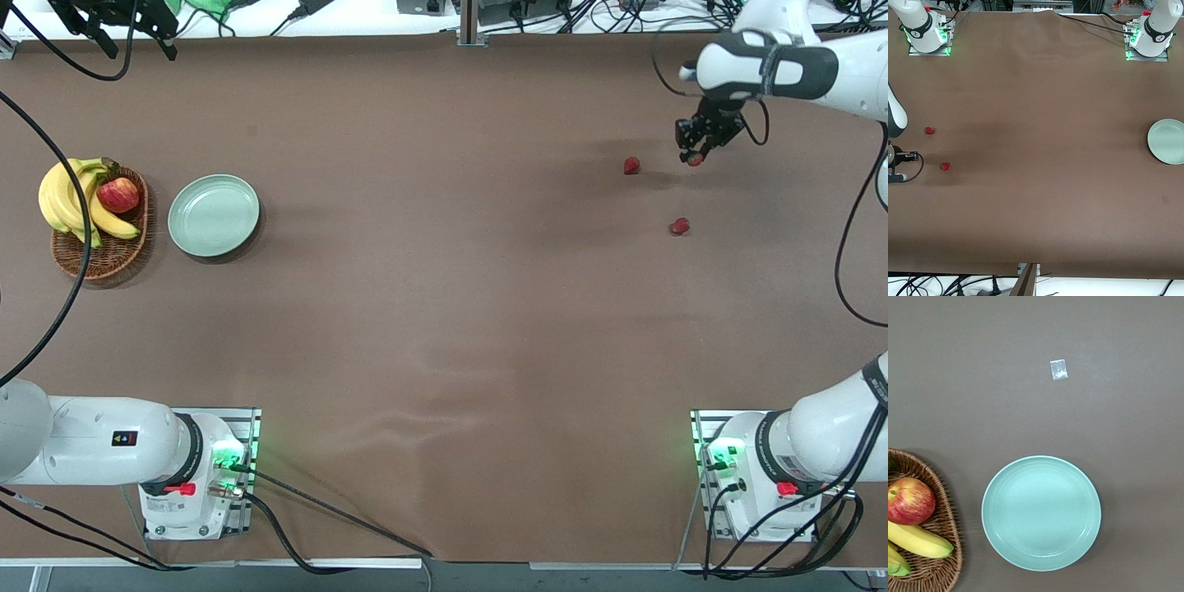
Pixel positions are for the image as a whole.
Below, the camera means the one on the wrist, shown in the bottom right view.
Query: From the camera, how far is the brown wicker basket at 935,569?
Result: 57.5 cm.
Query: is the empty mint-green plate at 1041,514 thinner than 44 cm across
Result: Yes
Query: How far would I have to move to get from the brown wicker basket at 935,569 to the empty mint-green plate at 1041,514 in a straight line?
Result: About 21.3 cm, straight-line.
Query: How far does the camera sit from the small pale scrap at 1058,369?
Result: It's about 53.1 cm away.
